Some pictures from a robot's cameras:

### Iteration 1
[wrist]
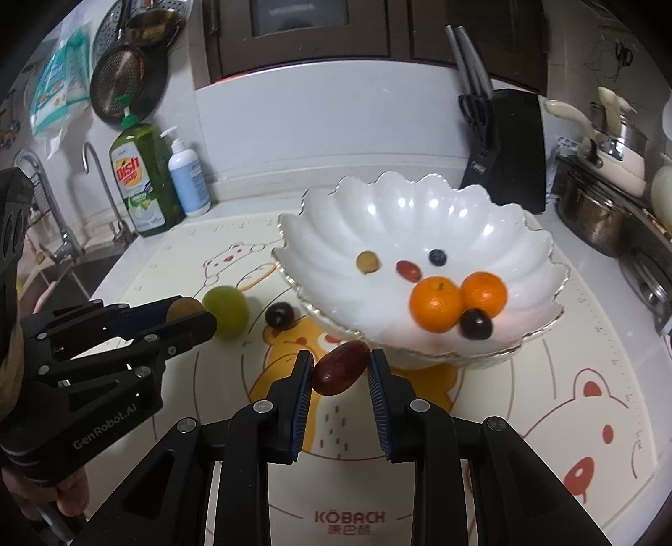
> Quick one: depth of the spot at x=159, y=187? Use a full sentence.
The photo places the spot at x=159, y=187 at a depth of 361 millimetres.
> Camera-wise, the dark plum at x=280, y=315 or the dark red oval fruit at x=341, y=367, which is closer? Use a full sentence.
Comparing how far the dark plum at x=280, y=315 and the dark red oval fruit at x=341, y=367 are from the camera, the nearer is the dark red oval fruit.

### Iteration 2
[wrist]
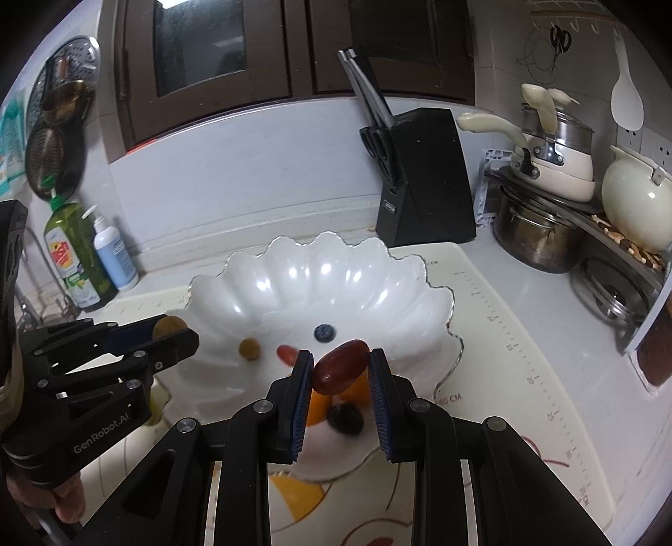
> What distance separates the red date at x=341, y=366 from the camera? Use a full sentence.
The range from the camera to the red date at x=341, y=366 is 111 millimetres.
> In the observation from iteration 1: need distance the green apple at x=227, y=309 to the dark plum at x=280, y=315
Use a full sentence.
The distance from the green apple at x=227, y=309 to the dark plum at x=280, y=315 is 47 millimetres.
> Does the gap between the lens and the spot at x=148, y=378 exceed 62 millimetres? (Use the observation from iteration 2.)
yes
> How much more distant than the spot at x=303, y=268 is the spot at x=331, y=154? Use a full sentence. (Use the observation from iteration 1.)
Seen from the camera, the spot at x=331, y=154 lies further off than the spot at x=303, y=268 by about 212 millimetres.
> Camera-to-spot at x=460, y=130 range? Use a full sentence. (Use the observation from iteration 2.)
The photo places the spot at x=460, y=130 at a depth of 352 millimetres.
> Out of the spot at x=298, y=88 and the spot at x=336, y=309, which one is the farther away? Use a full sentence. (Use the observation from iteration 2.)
Depth comparison of the spot at x=298, y=88 and the spot at x=336, y=309: the farther is the spot at x=298, y=88.
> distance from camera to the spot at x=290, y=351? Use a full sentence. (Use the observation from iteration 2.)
From where the picture was taken, the spot at x=290, y=351 is about 249 millimetres away.
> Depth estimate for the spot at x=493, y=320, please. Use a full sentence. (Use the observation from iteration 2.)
Seen from the camera, the spot at x=493, y=320 lies at a depth of 284 millimetres.
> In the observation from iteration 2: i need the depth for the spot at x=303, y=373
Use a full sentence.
From where the picture was taken, the spot at x=303, y=373 is about 98 millimetres away.
